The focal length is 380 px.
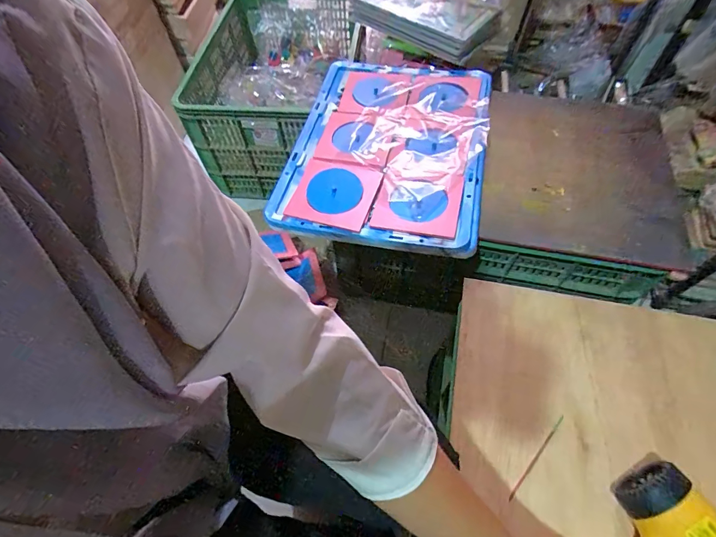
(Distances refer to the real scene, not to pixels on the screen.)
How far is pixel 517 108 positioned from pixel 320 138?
40.8cm

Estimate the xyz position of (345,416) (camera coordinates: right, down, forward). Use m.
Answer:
(-0.009, 0.108, 0.280)

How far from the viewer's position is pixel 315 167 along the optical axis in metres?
0.720

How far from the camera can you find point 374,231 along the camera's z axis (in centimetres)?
63.5

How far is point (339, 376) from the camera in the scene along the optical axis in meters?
0.280

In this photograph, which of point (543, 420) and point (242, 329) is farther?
point (543, 420)

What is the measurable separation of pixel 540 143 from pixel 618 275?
313mm

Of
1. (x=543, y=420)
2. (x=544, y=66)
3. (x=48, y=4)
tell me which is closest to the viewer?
(x=48, y=4)

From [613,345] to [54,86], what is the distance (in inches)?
25.81

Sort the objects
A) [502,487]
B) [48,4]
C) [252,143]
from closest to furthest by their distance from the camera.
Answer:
[48,4] < [502,487] < [252,143]

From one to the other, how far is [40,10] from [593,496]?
0.619 m

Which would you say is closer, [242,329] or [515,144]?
[242,329]

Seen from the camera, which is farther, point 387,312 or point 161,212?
point 387,312

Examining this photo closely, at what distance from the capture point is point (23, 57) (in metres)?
0.141

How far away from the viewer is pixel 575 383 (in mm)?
524

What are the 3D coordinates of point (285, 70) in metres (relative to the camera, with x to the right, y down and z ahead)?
(-0.207, -0.568, 1.100)

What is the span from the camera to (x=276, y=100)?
1021 mm

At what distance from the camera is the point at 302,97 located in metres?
1.029

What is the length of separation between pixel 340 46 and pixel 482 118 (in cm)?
66.0

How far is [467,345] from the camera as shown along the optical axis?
567mm

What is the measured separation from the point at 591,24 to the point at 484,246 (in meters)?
1.098

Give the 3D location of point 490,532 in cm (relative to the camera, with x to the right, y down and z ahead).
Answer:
(10.7, 21.3, 30.9)

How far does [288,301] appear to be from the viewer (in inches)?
9.63
